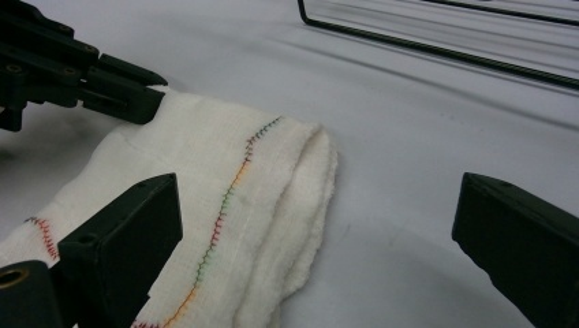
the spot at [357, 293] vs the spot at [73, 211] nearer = spot at [357, 293]
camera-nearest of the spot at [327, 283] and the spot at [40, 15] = spot at [327, 283]
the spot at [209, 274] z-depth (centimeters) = 11.8
